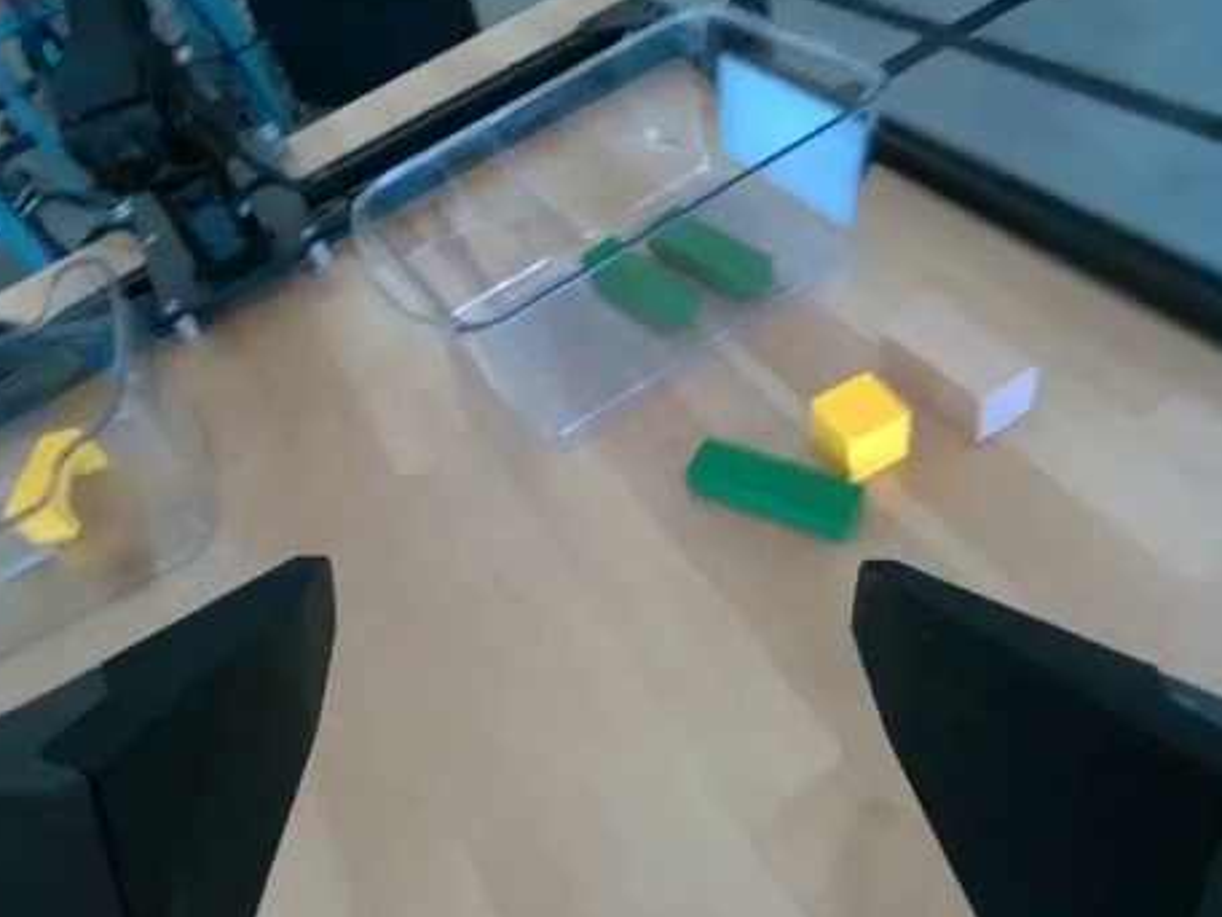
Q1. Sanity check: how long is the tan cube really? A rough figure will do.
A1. 3 in.

